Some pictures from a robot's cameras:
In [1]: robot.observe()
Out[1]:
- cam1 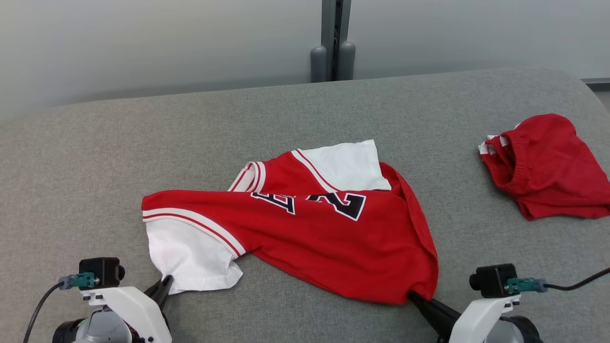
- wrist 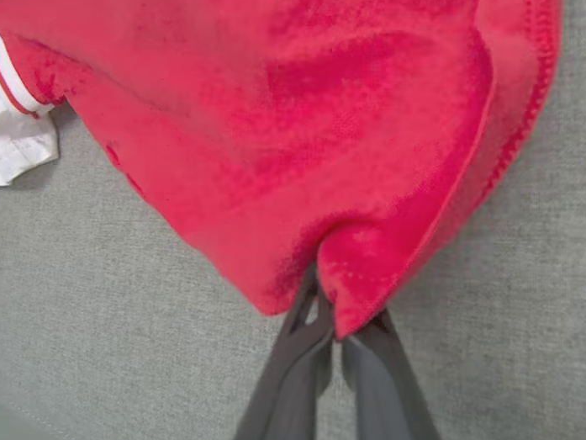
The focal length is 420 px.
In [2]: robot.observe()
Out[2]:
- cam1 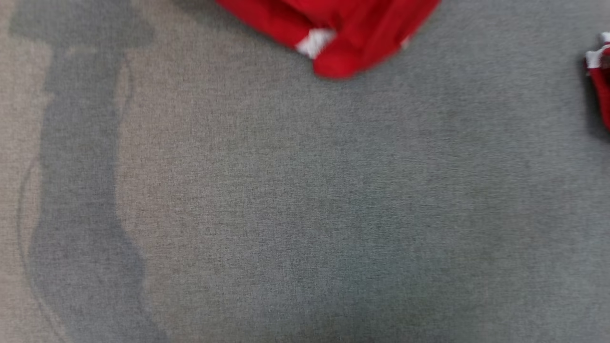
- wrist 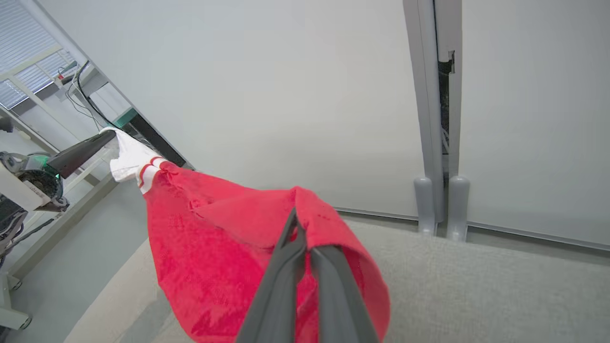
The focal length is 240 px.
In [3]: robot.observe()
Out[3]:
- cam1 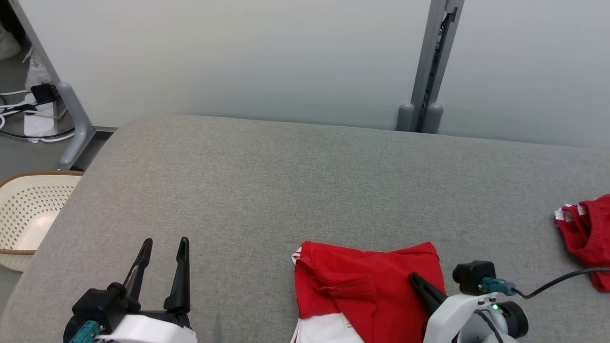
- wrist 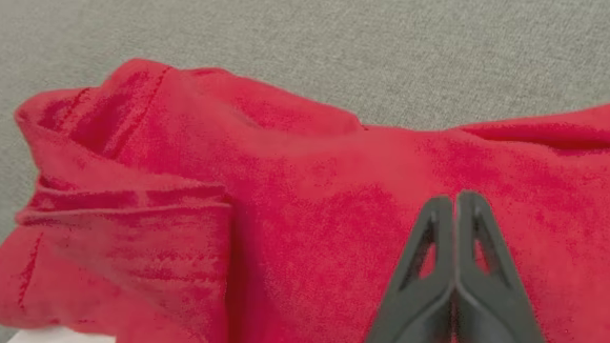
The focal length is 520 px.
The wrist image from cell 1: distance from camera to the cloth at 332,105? 5.3in
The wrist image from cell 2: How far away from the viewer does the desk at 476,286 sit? 10.2in
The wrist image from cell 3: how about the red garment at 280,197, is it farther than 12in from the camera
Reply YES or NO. NO
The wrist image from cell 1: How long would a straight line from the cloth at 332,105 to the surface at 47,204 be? 8.0in
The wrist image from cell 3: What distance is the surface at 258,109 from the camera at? 7.2in
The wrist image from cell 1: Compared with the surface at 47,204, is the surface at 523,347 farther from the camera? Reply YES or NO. NO
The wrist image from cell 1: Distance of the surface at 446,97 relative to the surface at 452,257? 1.8in
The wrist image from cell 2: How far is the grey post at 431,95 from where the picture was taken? 14.6in
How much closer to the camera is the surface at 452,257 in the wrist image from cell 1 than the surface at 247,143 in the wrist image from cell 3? 1.6in
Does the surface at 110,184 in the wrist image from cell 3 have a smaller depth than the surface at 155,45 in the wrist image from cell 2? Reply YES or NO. YES
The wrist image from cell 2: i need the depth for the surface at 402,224 23.6in
